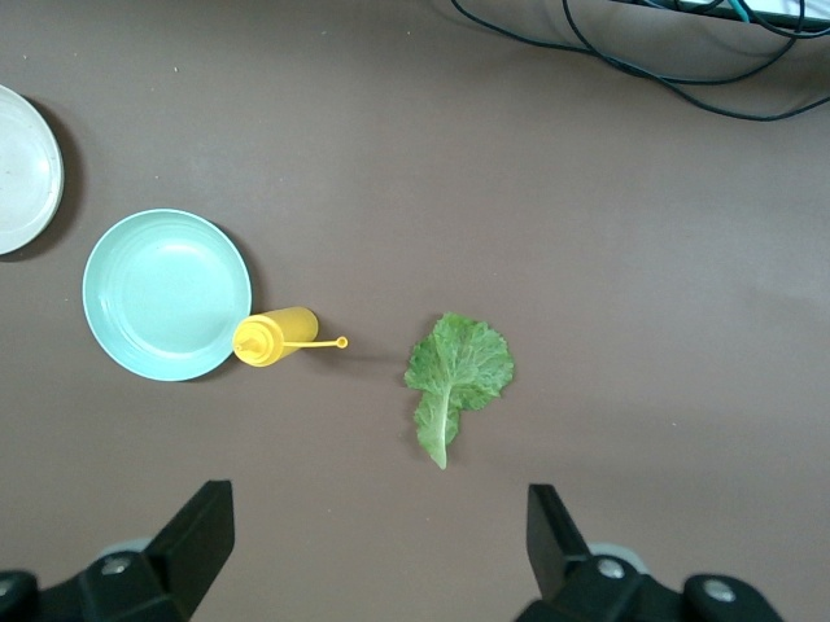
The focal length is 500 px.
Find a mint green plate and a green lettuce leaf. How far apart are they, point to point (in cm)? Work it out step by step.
Mint green plate: pixel (165, 277), depth ≈ 59.0 cm
Green lettuce leaf: pixel (462, 363), depth ≈ 57.9 cm
Gap across the image ≈ 36.3 cm
Depth gap = 59.0 - 57.9 = 1.1 cm
Total distance = √(gap across the image² + depth gap²) = √(36.3² + 1.1²) = 36.3 cm
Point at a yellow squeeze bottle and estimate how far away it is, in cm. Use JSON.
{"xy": [266, 337], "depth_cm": 44.6}
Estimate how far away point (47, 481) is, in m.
0.624
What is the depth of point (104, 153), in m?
0.588
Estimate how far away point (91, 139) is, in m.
0.587
